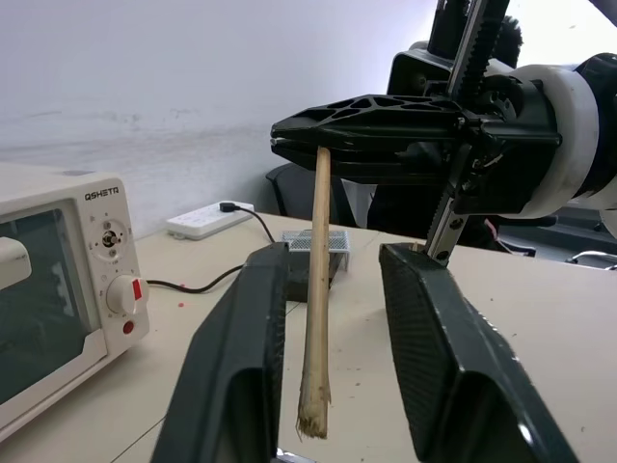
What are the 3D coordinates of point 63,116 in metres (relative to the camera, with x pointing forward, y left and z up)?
(0.606, 0.376, 0.184)

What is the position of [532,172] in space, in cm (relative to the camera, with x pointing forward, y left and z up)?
(13.2, -8.2, 2.1)

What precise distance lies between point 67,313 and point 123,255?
0.219ft

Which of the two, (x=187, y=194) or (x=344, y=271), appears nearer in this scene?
(x=344, y=271)

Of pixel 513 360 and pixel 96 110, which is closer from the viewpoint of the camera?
pixel 513 360

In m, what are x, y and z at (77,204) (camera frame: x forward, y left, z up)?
(0.311, 0.181, 0.022)

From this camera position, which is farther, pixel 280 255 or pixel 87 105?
pixel 87 105

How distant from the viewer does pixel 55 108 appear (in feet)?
1.950

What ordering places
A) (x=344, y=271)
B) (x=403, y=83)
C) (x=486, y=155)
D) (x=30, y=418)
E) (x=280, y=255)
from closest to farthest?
(x=280, y=255) < (x=486, y=155) < (x=403, y=83) < (x=30, y=418) < (x=344, y=271)

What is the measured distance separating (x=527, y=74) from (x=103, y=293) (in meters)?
0.344

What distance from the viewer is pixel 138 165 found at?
2.414 ft

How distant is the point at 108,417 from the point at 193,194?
59.4 centimetres

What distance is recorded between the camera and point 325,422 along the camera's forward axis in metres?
0.076

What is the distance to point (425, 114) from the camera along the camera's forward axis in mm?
130

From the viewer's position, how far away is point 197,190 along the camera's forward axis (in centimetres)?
86.8

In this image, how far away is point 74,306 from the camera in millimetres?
322

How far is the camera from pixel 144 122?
736 mm

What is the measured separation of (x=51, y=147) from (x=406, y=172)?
0.634m

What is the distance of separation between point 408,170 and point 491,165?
1.11 inches

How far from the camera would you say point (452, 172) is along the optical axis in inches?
5.47

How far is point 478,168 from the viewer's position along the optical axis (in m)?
0.131

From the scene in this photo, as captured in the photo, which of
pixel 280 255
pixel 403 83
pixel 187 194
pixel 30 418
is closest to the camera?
pixel 280 255

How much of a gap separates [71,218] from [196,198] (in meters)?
0.563
